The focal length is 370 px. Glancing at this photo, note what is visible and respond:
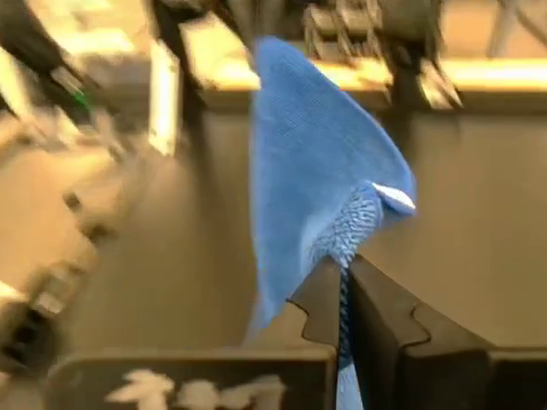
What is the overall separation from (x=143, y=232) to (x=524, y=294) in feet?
1.320

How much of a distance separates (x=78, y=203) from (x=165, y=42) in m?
0.266

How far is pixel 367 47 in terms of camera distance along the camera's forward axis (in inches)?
22.58

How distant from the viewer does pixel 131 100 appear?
25.79 inches

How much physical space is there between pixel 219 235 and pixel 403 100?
14.73 inches

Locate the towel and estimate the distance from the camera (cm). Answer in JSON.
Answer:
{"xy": [351, 228], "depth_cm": 11.4}

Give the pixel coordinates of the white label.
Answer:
(397, 198)

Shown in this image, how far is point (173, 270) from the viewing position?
391 millimetres

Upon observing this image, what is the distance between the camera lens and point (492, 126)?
1.723 feet

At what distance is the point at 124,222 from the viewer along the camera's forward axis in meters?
0.450

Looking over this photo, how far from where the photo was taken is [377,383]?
0.233 feet

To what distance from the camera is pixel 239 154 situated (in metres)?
0.532

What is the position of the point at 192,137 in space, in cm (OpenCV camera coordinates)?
(-12.2, -10.3, 57.6)

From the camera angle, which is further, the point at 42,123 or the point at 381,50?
the point at 42,123

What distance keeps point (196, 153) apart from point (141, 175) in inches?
3.18

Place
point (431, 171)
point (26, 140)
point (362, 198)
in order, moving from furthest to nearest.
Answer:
1. point (26, 140)
2. point (431, 171)
3. point (362, 198)

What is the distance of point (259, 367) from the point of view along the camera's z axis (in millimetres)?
35

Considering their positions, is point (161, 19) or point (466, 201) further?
point (161, 19)

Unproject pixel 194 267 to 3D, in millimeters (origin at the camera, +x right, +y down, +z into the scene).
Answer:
(-81, 64, 391)
